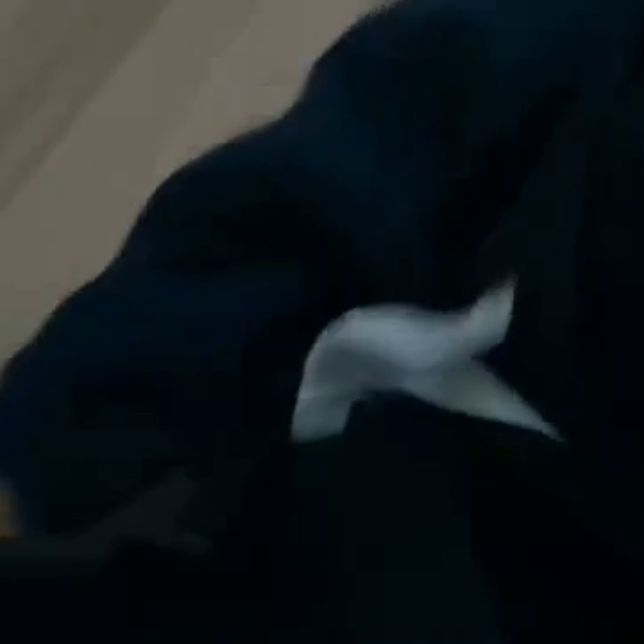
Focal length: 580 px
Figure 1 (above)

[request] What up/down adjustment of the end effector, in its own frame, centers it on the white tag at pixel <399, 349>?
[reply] Up: 0.7 inches
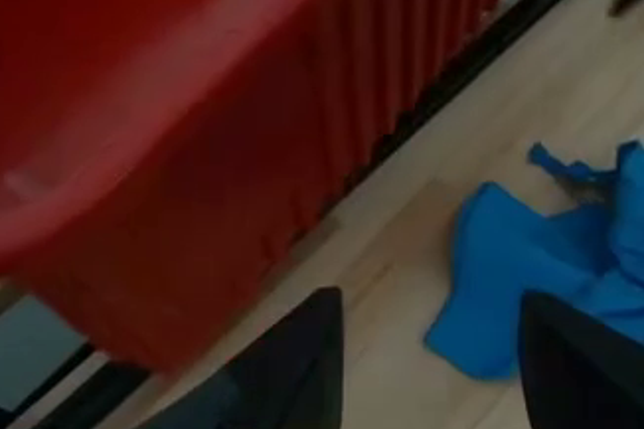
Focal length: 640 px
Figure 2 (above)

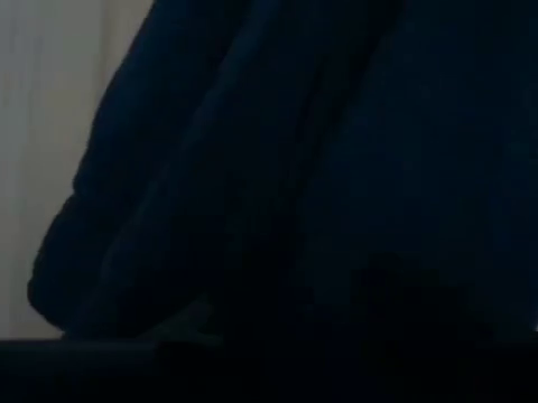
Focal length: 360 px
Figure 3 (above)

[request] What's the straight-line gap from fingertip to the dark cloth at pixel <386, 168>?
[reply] Around 1.5 inches
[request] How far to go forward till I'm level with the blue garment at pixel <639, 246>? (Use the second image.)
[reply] Around 10.7 inches
